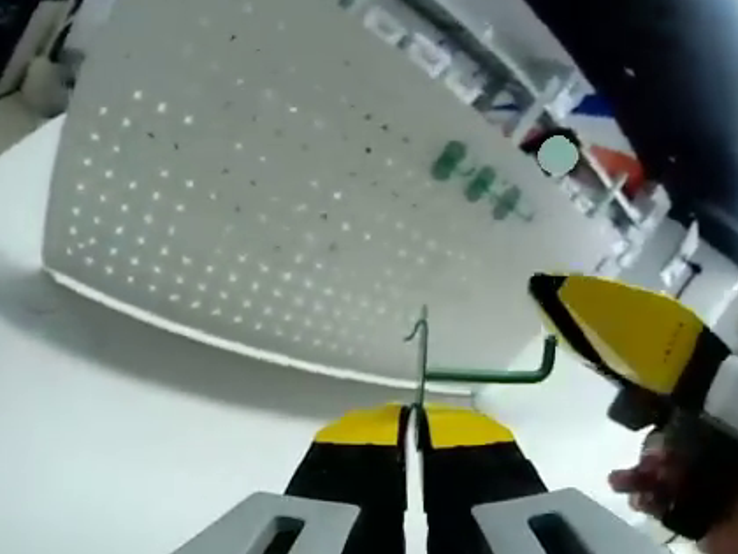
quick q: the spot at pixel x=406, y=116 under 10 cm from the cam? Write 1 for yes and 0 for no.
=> 0
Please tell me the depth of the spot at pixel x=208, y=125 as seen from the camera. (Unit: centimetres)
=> It's 27.2 cm away.
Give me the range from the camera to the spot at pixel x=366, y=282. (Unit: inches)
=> 16.5 in or so.
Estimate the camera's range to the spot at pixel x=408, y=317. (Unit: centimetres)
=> Looks like 47.6 cm.
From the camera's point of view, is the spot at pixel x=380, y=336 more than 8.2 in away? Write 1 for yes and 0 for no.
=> 1
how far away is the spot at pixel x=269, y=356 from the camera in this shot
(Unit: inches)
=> Close to 17.9 in.
